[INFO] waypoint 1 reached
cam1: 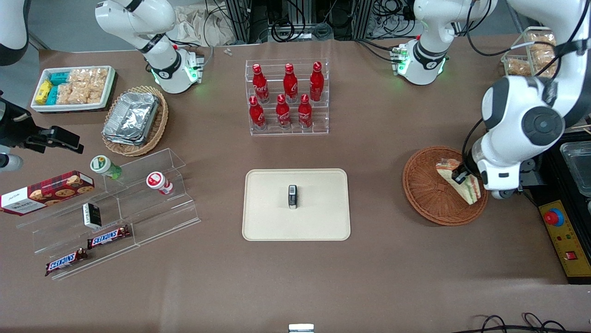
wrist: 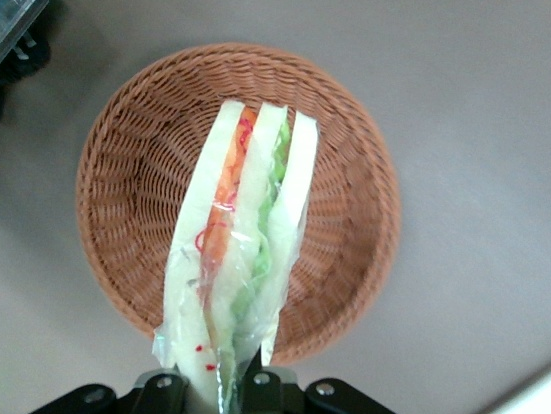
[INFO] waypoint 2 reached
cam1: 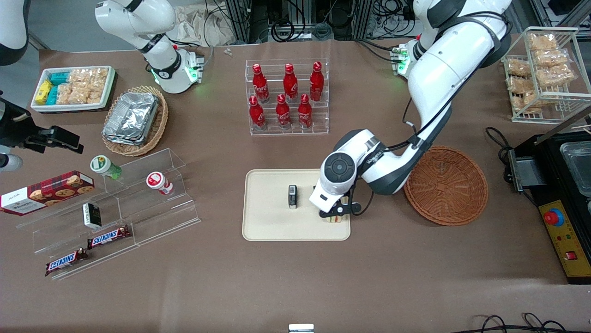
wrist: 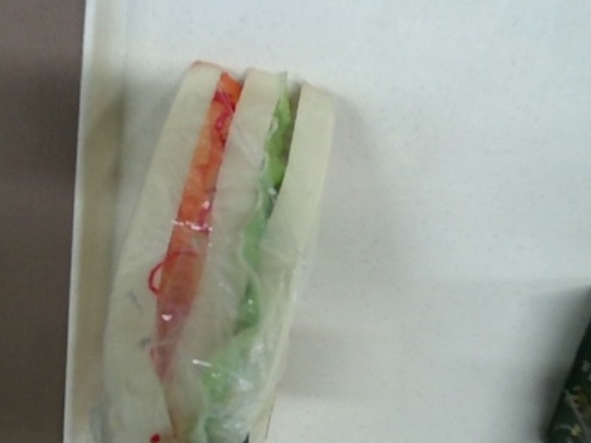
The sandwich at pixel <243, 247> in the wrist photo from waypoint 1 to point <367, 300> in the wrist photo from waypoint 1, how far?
0.230 metres
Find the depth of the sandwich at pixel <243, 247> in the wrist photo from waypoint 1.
0.138 metres
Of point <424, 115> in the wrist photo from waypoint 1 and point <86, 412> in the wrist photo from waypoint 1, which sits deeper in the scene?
point <424, 115> in the wrist photo from waypoint 1
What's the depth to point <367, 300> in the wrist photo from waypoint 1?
0.338 metres
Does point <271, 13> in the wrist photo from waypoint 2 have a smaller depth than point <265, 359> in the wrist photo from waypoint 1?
nope
